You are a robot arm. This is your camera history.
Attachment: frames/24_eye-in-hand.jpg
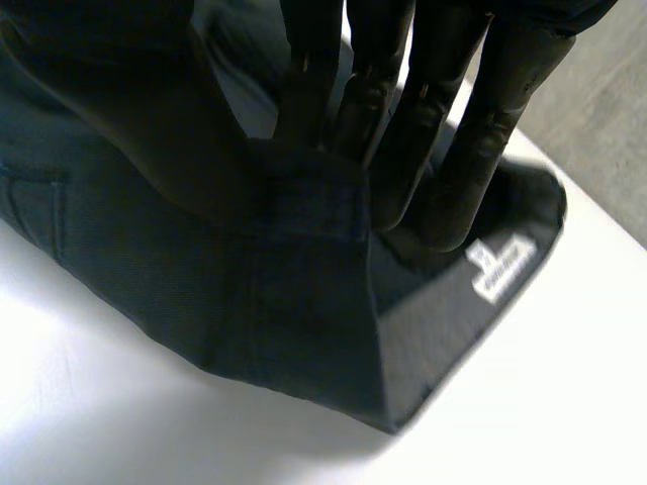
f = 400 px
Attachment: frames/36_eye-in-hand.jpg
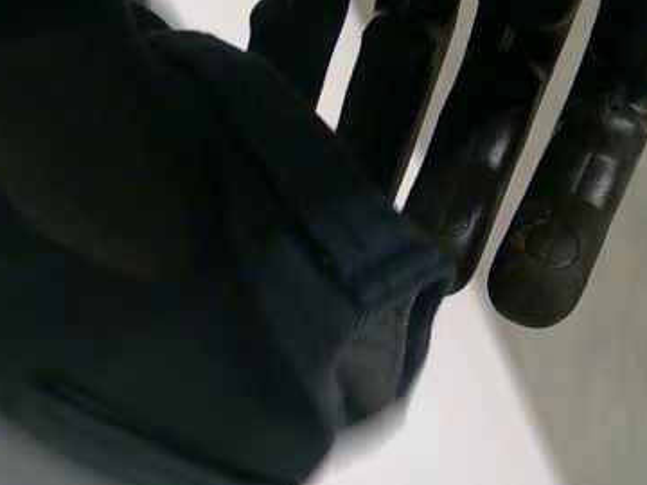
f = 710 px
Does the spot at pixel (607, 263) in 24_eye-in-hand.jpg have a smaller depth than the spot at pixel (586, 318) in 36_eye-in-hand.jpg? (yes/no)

Yes

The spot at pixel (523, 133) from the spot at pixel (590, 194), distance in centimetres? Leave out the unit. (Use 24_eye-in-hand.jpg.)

15.1

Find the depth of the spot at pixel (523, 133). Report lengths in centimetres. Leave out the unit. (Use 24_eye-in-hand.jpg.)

68.2

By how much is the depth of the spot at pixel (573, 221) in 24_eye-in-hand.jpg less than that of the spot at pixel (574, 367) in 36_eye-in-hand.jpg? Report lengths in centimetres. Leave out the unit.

10.4

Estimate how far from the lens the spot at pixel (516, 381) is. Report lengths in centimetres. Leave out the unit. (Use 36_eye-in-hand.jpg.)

64.5

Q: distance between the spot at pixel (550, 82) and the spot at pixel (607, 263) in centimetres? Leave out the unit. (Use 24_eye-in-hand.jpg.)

32.7

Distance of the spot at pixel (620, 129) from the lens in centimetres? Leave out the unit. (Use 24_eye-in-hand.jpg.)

57.6

